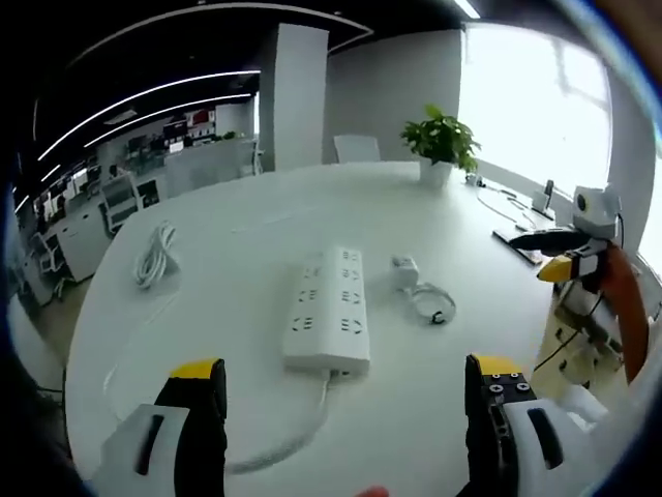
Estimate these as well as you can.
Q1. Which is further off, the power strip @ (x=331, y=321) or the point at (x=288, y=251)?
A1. point at (x=288, y=251)

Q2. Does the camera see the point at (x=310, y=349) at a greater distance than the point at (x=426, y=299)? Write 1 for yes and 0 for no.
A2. 0

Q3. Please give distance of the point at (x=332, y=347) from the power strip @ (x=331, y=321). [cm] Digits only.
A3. 3.2

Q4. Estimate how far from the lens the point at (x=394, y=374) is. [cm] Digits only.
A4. 20.5

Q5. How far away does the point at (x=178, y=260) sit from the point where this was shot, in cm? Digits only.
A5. 35.8

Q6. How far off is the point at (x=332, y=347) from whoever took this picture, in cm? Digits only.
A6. 20.0

